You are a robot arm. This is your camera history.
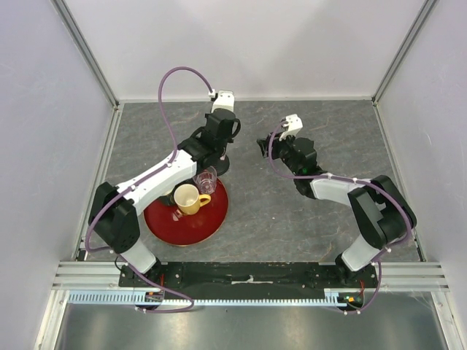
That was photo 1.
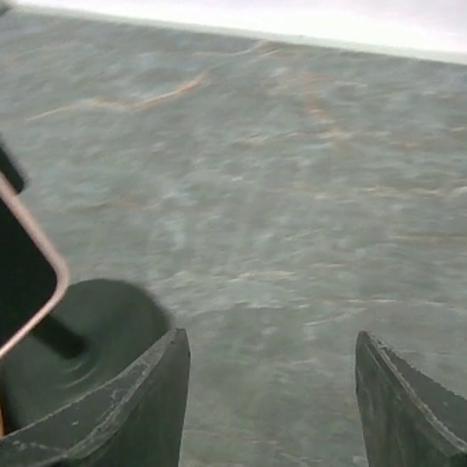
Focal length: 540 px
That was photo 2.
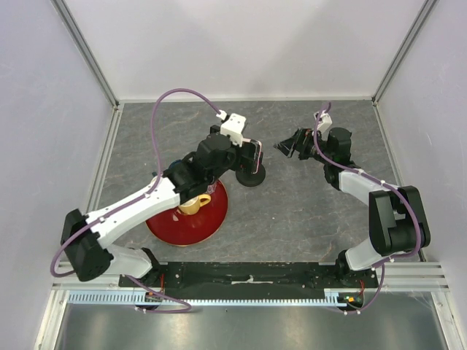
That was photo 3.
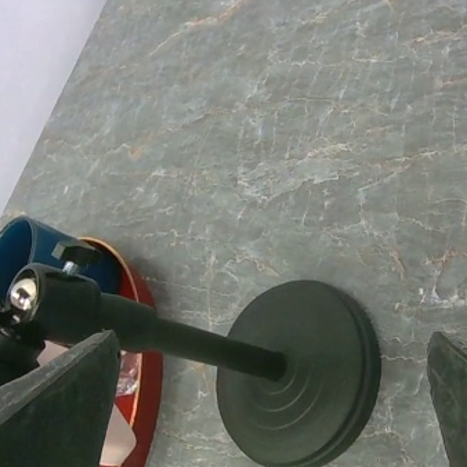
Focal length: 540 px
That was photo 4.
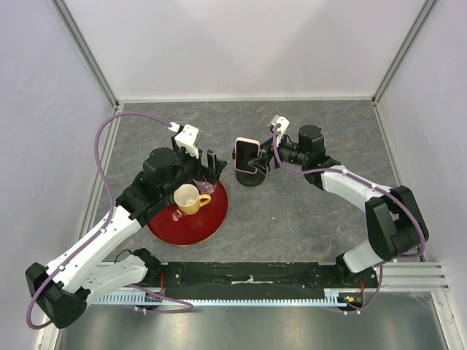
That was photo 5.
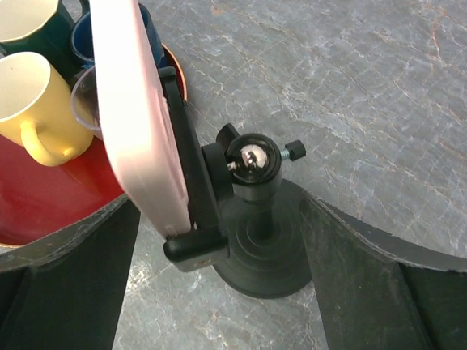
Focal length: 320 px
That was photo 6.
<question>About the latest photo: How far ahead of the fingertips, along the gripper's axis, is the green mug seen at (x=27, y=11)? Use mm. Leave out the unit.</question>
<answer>257</answer>
